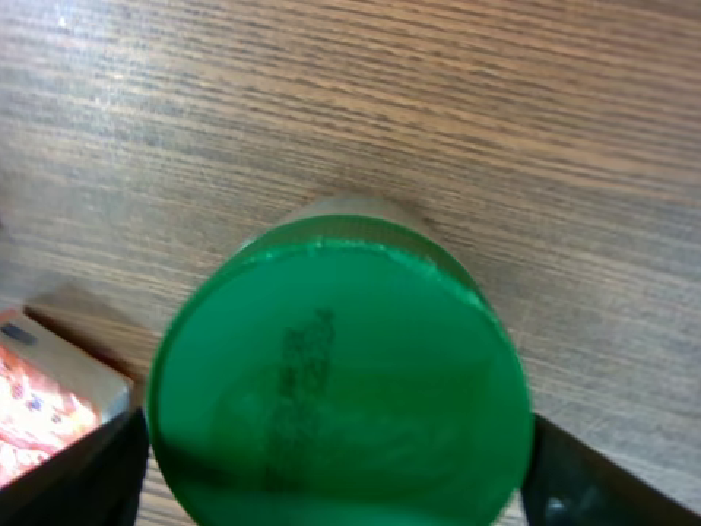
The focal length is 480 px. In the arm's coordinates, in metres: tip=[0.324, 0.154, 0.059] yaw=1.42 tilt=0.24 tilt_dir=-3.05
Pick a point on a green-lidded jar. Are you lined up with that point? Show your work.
Green-lidded jar: at (341, 403)
Spot straight below the gripper: (330, 435)
Offset right in the image ≈ 0.002 m
Offset up in the image ≈ 0.018 m
Image right, in the arm's axes = (cos(yaw), sin(yaw)) = (cos(1.42), sin(1.42)) = (0.150, 0.989)
Image up, in the arm's axes = (-sin(yaw), cos(yaw)) = (-0.989, 0.150)
Move = offset right × image right + offset up × image up = 0.002 × (0.150, 0.989) + 0.018 × (-0.989, 0.150) = (-0.018, 0.005) m
New position = tip + move = (0.324, 0.154) + (-0.018, 0.005) = (0.306, 0.159) m
Length of the move = √((-0.018)² + 0.005²) = 0.019 m
Lined up (within 0.02 m)? 0.019 < 0.02, so yes
